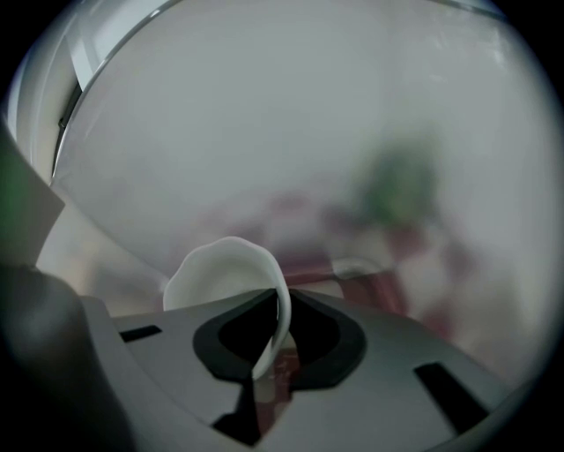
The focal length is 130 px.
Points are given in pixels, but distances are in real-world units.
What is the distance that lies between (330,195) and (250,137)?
5.05 inches

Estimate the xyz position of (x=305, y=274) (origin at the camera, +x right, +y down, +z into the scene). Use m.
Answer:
(0.034, 0.079, 0.190)

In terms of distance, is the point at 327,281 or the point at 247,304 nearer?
the point at 247,304

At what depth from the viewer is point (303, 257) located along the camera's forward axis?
0.666 feet

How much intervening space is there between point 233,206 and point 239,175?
0.150 feet

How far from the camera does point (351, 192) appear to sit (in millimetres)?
173

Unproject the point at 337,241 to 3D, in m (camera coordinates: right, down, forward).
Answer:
(0.083, 0.030, 0.193)

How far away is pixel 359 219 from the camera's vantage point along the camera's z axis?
18.4 centimetres

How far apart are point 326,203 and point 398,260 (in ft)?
0.48

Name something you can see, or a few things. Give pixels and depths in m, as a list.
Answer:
- cup (220, 273): 0.133 m

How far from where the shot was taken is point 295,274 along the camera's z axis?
19.2 cm

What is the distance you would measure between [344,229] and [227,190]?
0.587ft

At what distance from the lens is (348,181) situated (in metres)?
0.17

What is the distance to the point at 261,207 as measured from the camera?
0.19m

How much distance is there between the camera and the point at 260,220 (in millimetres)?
194

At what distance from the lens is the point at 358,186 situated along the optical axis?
169 millimetres

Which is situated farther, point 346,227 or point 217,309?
point 346,227

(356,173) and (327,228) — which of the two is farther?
(327,228)
